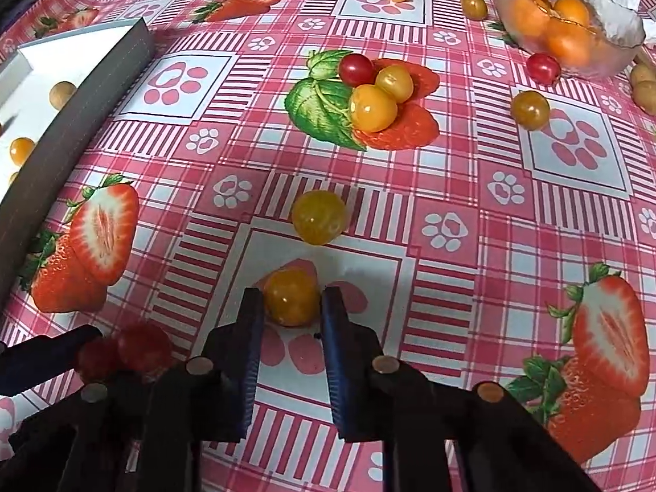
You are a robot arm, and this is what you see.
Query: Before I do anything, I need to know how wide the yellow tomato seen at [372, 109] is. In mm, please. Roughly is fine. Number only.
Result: 23
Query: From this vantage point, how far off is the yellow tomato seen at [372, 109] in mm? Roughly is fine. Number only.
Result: 153
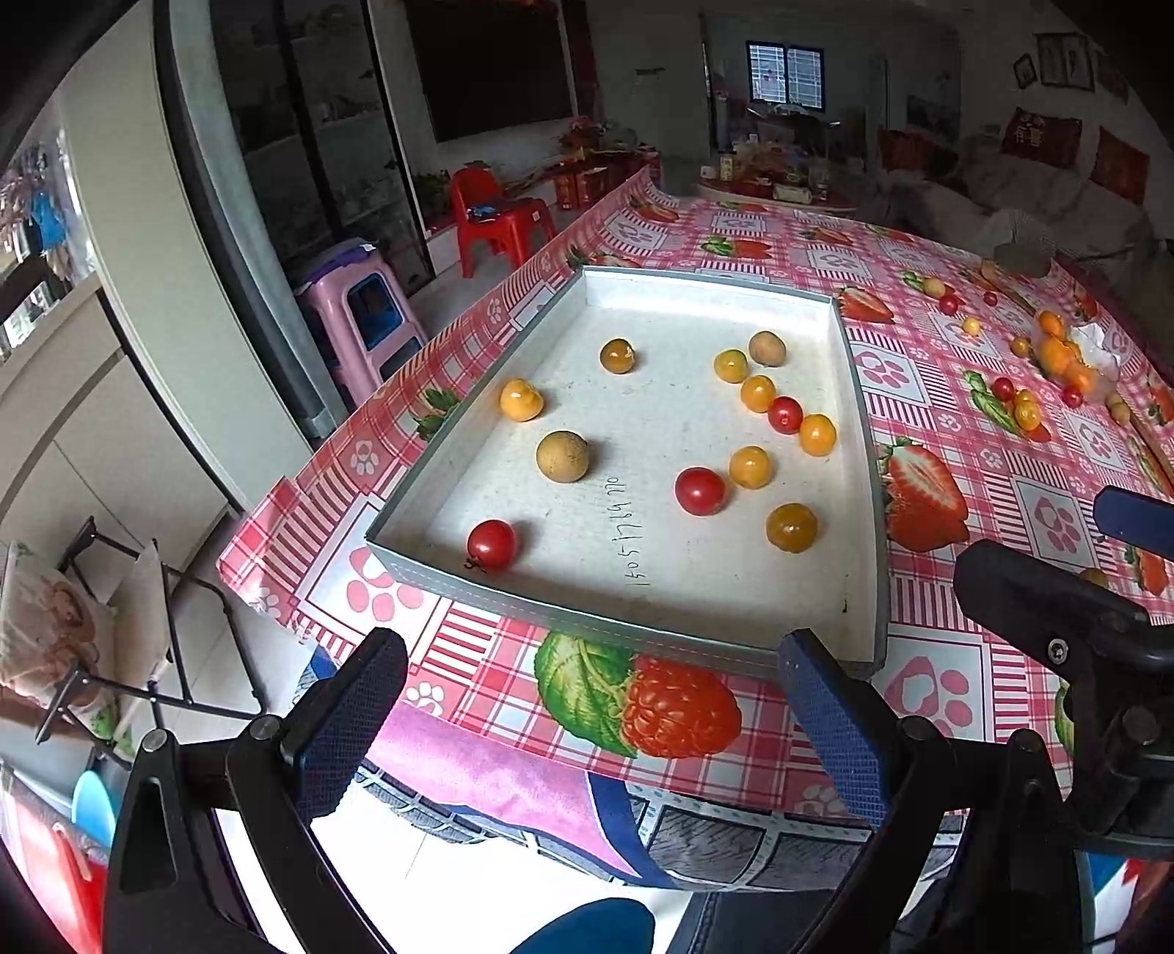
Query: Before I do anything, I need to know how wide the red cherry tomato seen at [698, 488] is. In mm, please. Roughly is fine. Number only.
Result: 24
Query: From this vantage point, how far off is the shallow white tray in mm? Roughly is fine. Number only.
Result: 197
